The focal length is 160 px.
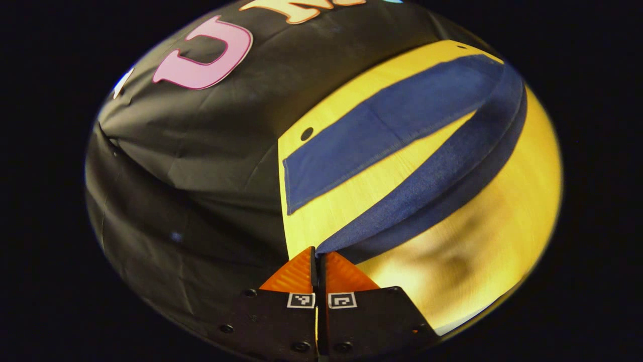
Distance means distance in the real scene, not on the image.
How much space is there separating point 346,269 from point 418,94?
460mm

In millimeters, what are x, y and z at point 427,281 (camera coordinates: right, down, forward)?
(169, 174, 165)

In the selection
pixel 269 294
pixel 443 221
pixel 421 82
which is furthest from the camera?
pixel 421 82

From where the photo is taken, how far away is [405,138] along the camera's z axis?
0.298 metres

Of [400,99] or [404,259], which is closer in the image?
[404,259]

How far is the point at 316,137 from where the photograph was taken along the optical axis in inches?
20.39

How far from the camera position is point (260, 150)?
2.286 feet

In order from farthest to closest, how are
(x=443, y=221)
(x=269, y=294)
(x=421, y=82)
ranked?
(x=421, y=82) > (x=443, y=221) > (x=269, y=294)

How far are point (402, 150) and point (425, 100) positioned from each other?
7.12 inches

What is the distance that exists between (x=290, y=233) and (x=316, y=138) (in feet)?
1.144

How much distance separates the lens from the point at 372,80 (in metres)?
0.445

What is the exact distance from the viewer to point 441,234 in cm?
18.6

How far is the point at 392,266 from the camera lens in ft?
0.706

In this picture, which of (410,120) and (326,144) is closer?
(410,120)

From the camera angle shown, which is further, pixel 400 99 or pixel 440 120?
pixel 400 99

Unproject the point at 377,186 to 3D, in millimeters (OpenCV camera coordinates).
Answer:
(112, 7, 306)

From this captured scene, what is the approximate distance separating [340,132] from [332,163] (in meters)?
0.113

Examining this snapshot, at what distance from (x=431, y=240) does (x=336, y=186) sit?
0.807ft

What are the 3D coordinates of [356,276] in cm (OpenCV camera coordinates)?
(2.3, 6.8, 8.6)

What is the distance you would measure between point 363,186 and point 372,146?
11.2 cm

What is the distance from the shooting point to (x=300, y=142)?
0.585 m

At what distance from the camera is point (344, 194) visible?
0.352 meters

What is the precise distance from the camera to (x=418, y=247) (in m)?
0.203
